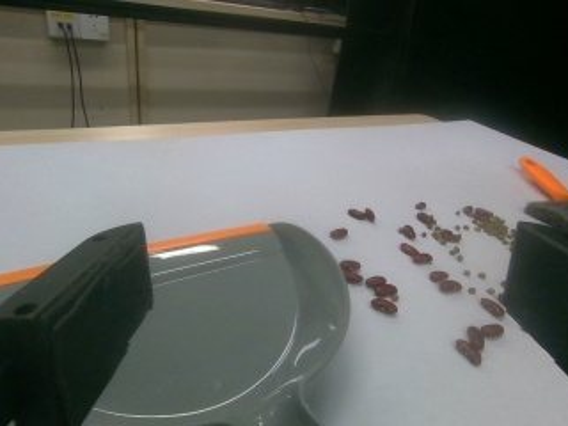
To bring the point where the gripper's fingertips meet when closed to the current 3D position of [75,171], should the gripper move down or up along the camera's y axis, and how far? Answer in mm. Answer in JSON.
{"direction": "up", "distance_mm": 43}

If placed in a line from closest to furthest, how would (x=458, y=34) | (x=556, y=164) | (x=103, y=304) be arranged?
(x=103, y=304) → (x=556, y=164) → (x=458, y=34)

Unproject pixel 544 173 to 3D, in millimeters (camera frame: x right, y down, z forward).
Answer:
(315, -48, 458)

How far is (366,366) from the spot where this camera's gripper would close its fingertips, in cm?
11.7

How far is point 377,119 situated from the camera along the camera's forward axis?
0.69 metres

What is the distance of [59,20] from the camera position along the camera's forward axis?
115.7 cm

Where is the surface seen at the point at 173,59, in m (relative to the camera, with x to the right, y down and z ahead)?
(-0.408, -0.564, 1.418)

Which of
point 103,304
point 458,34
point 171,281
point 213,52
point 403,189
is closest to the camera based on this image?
point 103,304

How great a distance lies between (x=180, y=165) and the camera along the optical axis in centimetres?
37.0

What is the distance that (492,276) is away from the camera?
0.28 m

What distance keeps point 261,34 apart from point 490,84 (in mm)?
882

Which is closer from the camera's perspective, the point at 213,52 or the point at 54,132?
the point at 54,132

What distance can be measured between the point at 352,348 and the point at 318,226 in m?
0.12

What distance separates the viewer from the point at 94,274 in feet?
0.23

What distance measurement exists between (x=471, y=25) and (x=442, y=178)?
0.95 m

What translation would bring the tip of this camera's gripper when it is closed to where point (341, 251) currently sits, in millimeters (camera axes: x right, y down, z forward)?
(32, 21, 173)

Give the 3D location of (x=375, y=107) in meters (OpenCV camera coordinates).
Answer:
(0.384, -0.444, 1.613)

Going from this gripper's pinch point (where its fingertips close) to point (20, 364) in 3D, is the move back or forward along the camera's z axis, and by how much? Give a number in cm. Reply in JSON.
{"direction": "back", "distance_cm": 5.6}

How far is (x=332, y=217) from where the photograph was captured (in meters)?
0.33

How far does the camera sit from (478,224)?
0.35m

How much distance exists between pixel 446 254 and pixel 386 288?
0.259 ft

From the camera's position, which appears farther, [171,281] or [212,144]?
[212,144]

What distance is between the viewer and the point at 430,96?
1331mm

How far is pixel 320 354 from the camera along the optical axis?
0.20m

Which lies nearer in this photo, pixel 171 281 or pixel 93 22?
pixel 171 281

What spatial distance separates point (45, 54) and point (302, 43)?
951 mm

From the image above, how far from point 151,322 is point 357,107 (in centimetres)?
159.2
